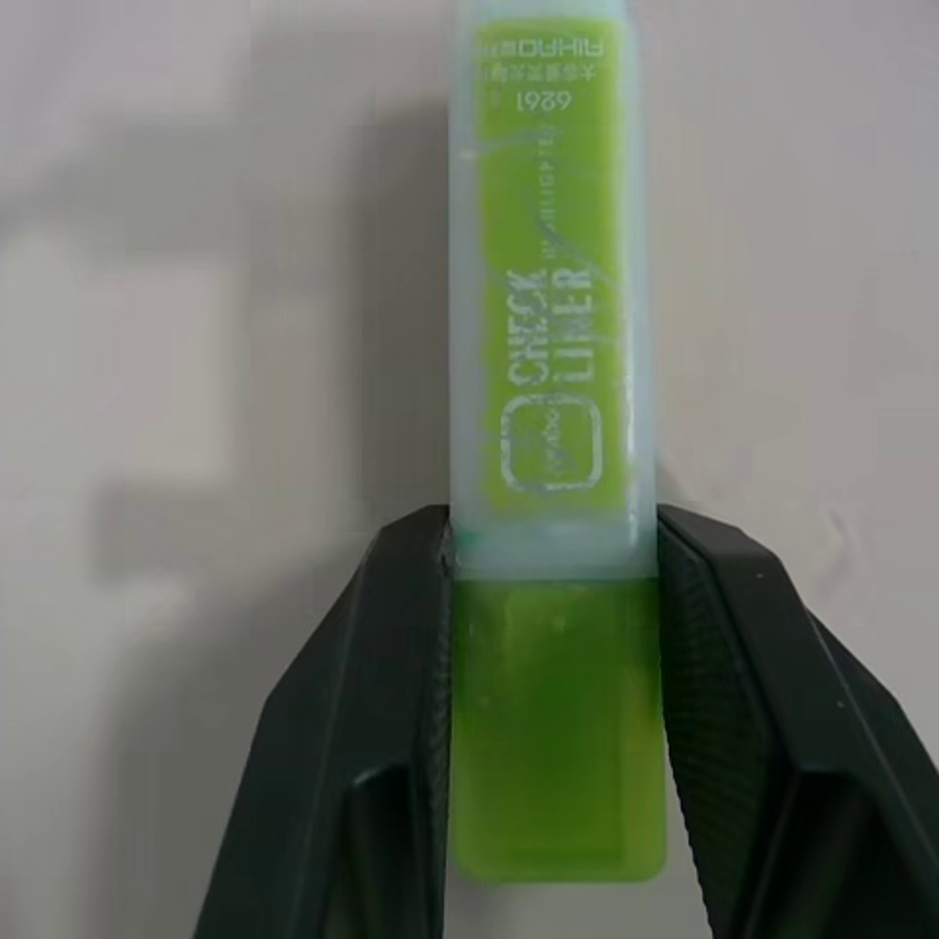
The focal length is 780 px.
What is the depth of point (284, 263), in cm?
11.6
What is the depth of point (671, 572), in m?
0.086
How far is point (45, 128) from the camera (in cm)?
12.2
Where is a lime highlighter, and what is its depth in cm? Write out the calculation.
Location: (560, 754)
Edges: (453, 440), (650, 439)
Size in pixels = sqrt((650 - 453)^2 + (440 - 439)^2) = 197 px
Actual size ≈ 2.3 cm
Distance = focal length * actual size / size in pixels = 780 * 2.3 / 197 = 9.1 cm
